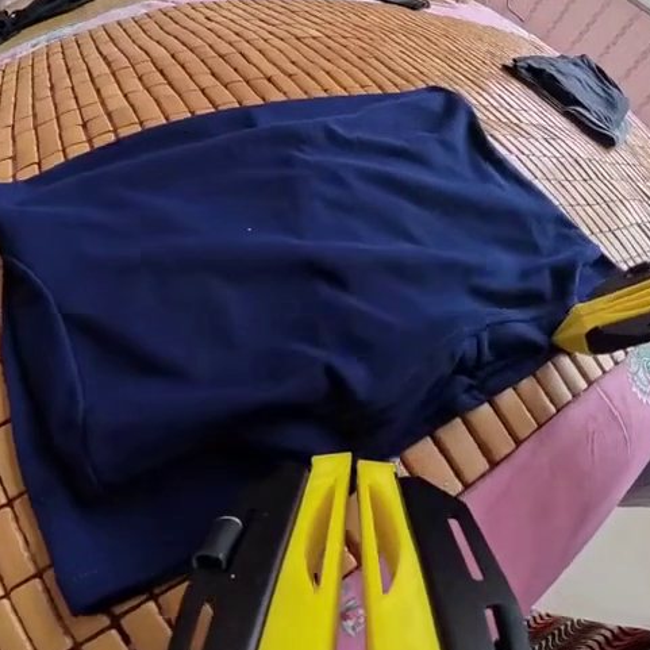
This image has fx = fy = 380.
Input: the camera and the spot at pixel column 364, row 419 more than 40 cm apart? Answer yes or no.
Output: No
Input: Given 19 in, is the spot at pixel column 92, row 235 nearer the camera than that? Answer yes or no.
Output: Yes
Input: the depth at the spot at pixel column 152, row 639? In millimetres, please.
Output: The depth is 125 mm.
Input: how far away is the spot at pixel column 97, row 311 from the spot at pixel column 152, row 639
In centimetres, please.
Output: I'd say 17.5 cm.
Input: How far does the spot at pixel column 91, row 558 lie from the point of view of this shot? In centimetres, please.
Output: I'd say 13.7 cm.
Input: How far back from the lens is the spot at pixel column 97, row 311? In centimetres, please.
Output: It's 20.0 cm away.
